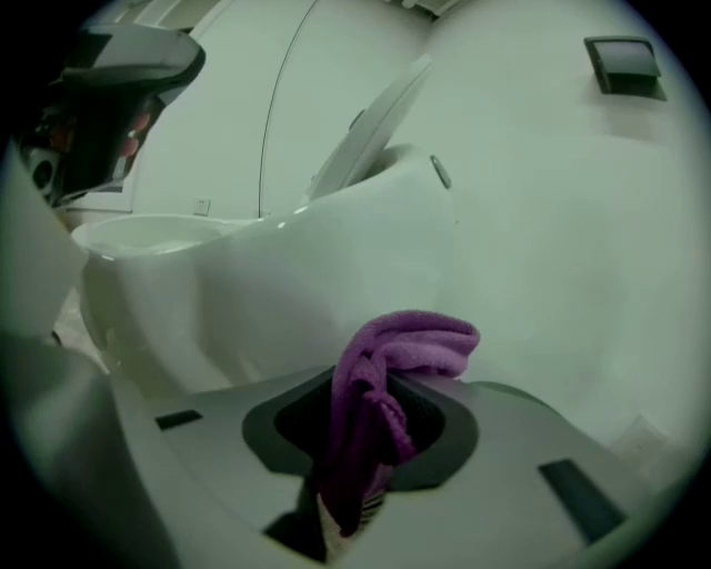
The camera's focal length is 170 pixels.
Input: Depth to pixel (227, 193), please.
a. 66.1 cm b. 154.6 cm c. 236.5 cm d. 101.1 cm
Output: a.
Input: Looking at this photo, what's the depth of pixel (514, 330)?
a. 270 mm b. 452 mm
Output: a.
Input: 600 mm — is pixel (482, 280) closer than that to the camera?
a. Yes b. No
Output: a.
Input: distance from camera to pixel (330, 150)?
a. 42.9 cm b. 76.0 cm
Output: b.
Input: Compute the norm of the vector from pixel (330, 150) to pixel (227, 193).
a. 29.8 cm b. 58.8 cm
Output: b.
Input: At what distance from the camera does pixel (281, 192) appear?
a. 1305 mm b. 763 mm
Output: b.
